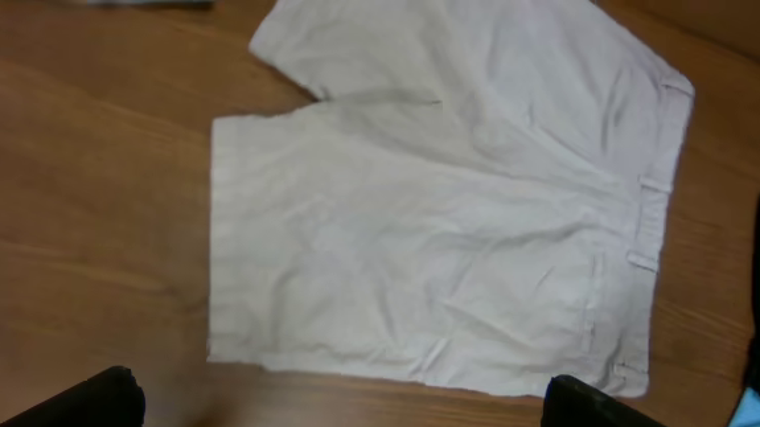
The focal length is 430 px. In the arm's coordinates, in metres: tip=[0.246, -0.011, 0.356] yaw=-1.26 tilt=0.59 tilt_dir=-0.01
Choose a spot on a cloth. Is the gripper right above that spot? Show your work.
Cloth: pixel (439, 206)
Going straight down, the gripper lands at: (268, 305)
Gap right in the picture ≈ 0.194 m
Gap up in the picture ≈ 0.113 m
Picture right, in the arm's axes = (cos(yaw), sin(yaw)) = (cos(-1.26), sin(-1.26)) = (0.306, -0.952)
Picture up, in the arm's axes = (-sin(yaw), cos(yaw)) = (0.952, 0.306)
Move = gap right · picture right + gap up · picture up = 0.194 · (0.306, -0.952) + 0.113 · (0.952, 0.306) = (0.167, -0.150) m
Target = tip + move = (0.246, -0.011) + (0.167, -0.150) = (0.413, -0.161) m
Length of the move = √(0.167² + (-0.150)²) = 0.224 m
Lined up (within 0.02 m)? 0.224 ≥ 0.02, so no
